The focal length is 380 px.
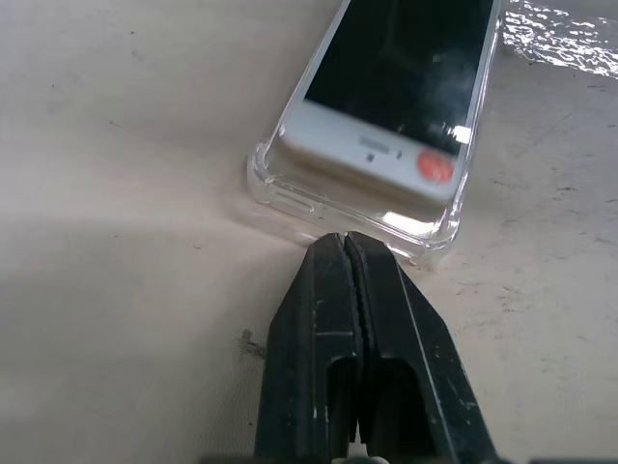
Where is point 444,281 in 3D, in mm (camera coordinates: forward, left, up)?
(103, -37, -13)

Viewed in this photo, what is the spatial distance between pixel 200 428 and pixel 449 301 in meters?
0.068

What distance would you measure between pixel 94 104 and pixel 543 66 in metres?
0.163

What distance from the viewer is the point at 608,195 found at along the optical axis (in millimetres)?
123

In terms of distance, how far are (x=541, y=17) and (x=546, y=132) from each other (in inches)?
2.59

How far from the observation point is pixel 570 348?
3.83 inches

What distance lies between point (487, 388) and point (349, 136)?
7.2 centimetres

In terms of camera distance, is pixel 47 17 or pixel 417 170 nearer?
pixel 417 170

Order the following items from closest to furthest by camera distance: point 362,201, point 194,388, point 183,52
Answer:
point 194,388, point 362,201, point 183,52

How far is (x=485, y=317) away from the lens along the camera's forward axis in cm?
9.9

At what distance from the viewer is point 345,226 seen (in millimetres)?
105

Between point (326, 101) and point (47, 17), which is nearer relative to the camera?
point (326, 101)

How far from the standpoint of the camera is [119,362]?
3.31 inches

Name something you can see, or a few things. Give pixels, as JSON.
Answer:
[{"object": "clear plastic phone case", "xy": [275, 184]}]

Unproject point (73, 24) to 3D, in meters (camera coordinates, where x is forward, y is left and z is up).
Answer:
(0.131, 0.082, 0.073)

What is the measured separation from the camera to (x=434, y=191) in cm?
9.8

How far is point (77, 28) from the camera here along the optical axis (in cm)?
13.0

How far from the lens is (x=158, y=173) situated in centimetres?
10.8
